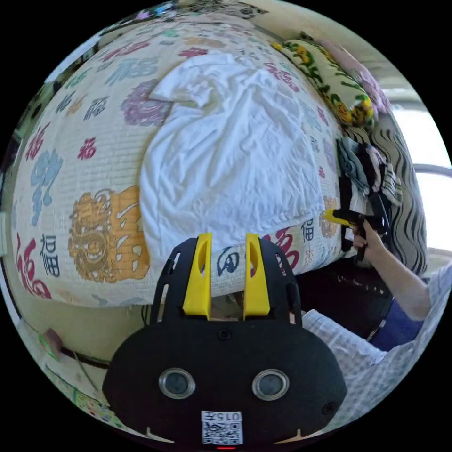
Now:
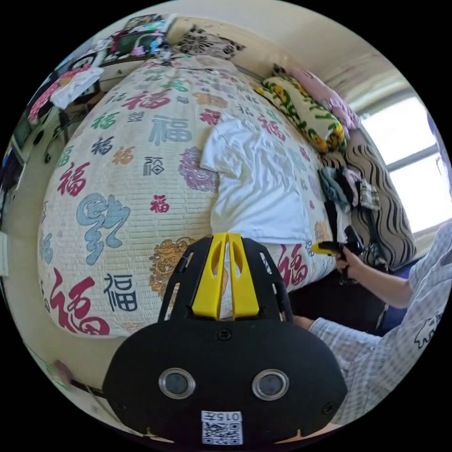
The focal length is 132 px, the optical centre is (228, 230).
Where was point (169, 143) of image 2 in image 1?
[125, 80]
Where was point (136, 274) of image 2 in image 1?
[59, 235]
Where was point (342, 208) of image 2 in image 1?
[359, 189]
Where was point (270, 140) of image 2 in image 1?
[273, 81]
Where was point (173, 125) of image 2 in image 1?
[140, 63]
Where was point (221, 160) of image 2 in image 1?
[183, 88]
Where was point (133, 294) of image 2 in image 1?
[56, 257]
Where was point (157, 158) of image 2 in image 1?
[104, 98]
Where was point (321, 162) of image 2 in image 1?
[342, 134]
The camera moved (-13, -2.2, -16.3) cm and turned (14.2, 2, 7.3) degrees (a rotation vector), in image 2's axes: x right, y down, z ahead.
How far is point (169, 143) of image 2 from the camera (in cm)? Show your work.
Same point in image 1: (125, 80)
Lens distortion: too large to triangulate
Depth by eye: about 36.6 cm
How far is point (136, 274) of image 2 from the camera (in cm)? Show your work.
Same point in image 1: (59, 235)
Lens distortion: too large to triangulate
Depth by eye: about 26.6 cm
